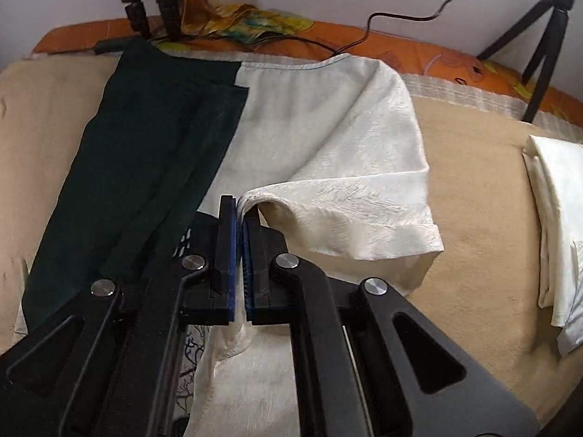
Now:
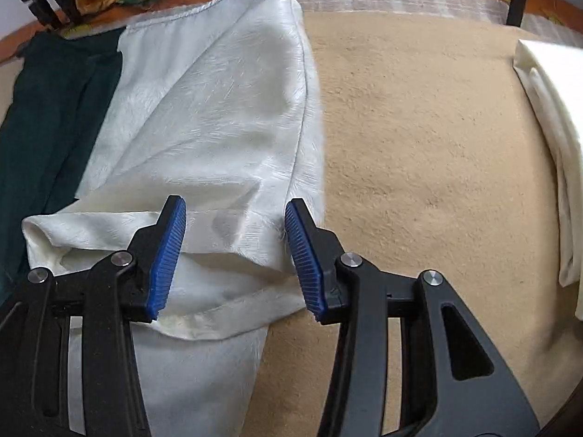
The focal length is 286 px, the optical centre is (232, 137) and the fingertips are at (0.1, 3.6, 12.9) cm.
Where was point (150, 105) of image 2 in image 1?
[277, 141]
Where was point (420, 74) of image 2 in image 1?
[462, 152]
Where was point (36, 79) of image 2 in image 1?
[136, 84]
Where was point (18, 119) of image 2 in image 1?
[113, 118]
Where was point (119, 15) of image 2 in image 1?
[224, 47]
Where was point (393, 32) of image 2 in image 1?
[448, 118]
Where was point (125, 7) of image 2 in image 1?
[231, 40]
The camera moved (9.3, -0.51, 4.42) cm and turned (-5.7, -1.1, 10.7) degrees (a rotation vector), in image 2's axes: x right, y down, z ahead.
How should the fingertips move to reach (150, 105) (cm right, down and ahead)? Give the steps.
In image 1: (277, 141)
Lens distortion: small
With the camera's turn undone = (277, 141) rotated by (5.7, 1.1, -10.7) degrees = (280, 104)
Shift in x = 280 - 150 = 130 px
Pixels from centre = 280 - 232 = 48 px
Depth = (focal length * move right - pixels from centre * move ahead) / shift = (286 * 9.3 - 48 * 4.42) / 130 = (2659.8 - 212.16) / 130 = 2447.64 / 130 = 18.8 cm
Right of the camera = (x - centre x) * depth / focal length = (150 - 232) * 18.8 / 286 = -5.4 cm
Down from the camera = (y - centre y) * depth / focal length = (105 - 137) * 18.8 / 286 = -2.1 cm
From the fingertips = (right, down, depth) - fingertips = (-5.4, -2.1, 18.8) - (0.1, 3.6, 12.9) = (-5.5, -5.7, 5.9) cm
Would the fingertips close on that exact spot? no
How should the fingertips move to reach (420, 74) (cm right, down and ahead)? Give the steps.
In image 1: (462, 152)
Lens distortion: too large to triangulate
Depth ≈ 14.7 cm
Right of the camera ≈ 11.7 cm
Down from the camera ≈ -3.9 cm
From the fingertips = (right, down, depth) - fingertips = (11.7, -3.9, 14.7) - (0.1, 3.6, 12.9) = (11.6, -7.5, 1.8) cm
Would the fingertips close on that exact spot? no
